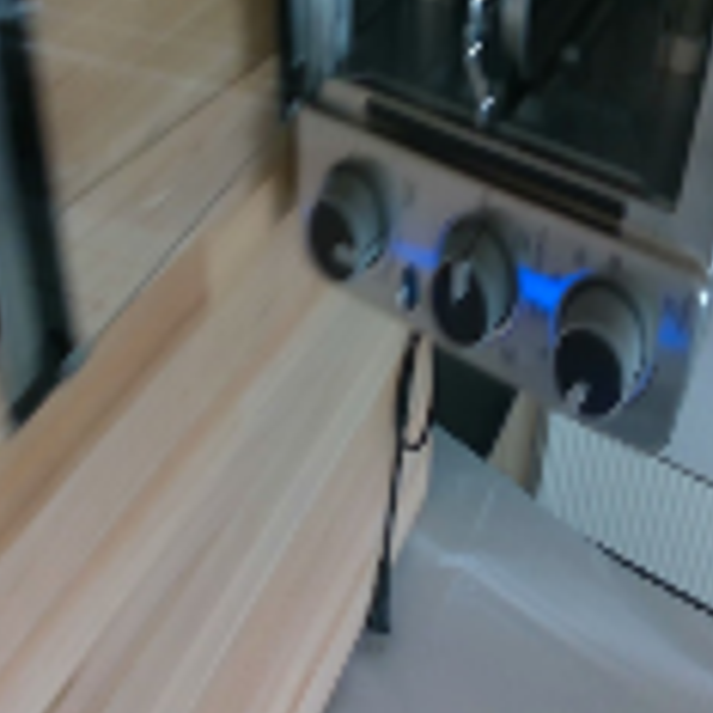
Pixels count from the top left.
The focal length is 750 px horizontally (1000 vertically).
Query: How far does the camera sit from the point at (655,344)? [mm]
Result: ~318 mm
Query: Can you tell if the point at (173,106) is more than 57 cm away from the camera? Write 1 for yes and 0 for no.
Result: 0
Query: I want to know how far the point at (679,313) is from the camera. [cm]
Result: ~30.8 cm
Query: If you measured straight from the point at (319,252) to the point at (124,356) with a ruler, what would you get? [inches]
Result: ~3.8 in
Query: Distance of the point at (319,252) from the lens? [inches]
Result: ~14.2 in
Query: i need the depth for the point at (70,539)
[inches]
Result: ~13.3 in
